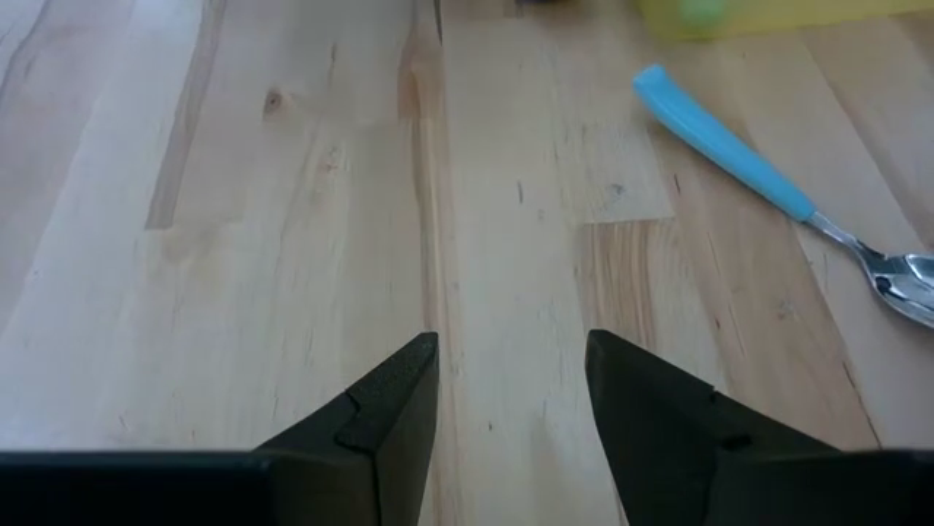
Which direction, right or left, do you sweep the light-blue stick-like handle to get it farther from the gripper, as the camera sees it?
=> right
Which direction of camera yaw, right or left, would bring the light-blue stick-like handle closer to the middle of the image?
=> right
